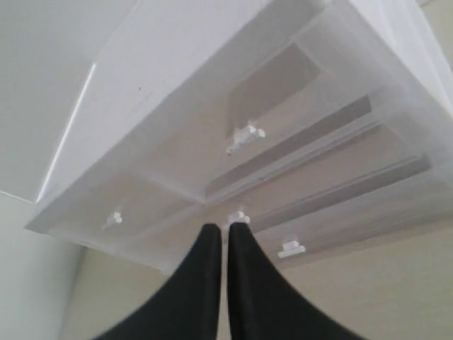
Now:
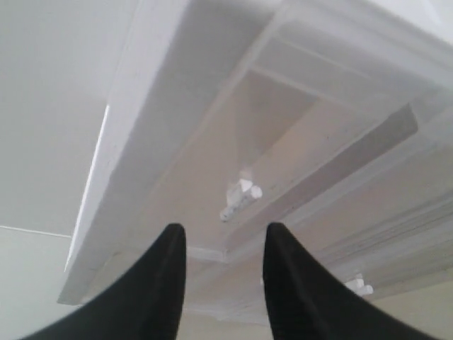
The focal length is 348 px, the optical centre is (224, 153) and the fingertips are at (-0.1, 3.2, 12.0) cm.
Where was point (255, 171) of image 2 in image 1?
[259, 122]
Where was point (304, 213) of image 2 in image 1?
[284, 162]
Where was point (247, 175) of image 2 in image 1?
[253, 123]
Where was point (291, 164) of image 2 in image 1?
[288, 120]
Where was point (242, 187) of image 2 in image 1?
[250, 130]
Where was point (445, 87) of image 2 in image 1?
[393, 85]
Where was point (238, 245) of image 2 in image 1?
[216, 190]
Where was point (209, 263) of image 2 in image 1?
[192, 201]
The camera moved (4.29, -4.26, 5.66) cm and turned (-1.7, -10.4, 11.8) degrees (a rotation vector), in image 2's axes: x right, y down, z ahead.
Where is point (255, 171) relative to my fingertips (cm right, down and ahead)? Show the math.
Same point in image 1: (259, 122)
Lens distortion: small
Without the rotation = (259, 122) rotated by (1.7, 10.4, -11.8) degrees = (316, 97)
Disparity in y = 97 - 171 = -74 px
Pixels from centre = 97 - 153 = -56 px
Depth = (focal length × move down - pixels from centre × move ahead) / disparity = (348 × (-4.26) - (-56) × 5.66) / (-74) = (-1482.48 - (-316.96)) / (-74) = -1165.52 / (-74) = 15.8 cm
Right of the camera = (x - centre x) × depth / focal length = (255 - 224) × 15.8 / 348 = 1.4 cm
Down from the camera = (y - centre y) × depth / focal length = (171 - 153) × 15.8 / 348 = 0.8 cm
Offset = (right, down, depth) - fingertips = (1.4, 0.8, 15.8) - (-0.1, 3.2, 12.0) = (1.5, -2.4, 3.8) cm
Between the fingers? no
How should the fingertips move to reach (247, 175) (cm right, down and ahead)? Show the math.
Same point in image 1: (253, 123)
Lens distortion: small
Without the rotation = (253, 123) rotated by (1.7, 10.4, -11.8) degrees = (310, 99)
Disparity in y = 99 - 175 = -76 px
Pixels from centre = 99 - 153 = -54 px
Depth = (focal length × move down - pixels from centre × move ahead) / disparity = (348 × (-4.26) - (-54) × 5.66) / (-76) = (-1482.48 - (-305.64)) / (-76) = -1176.84 / (-76) = 15.5 cm
Right of the camera = (x - centre x) × depth / focal length = (247 - 224) × 15.5 / 348 = 1.0 cm
Down from the camera = (y - centre y) × depth / focal length = (175 - 153) × 15.5 / 348 = 1.0 cm
Offset = (right, down, depth) - fingertips = (1.0, 1.0, 15.5) - (-0.1, 3.2, 12.0) = (1.1, -2.2, 3.5) cm
Between the fingers? no
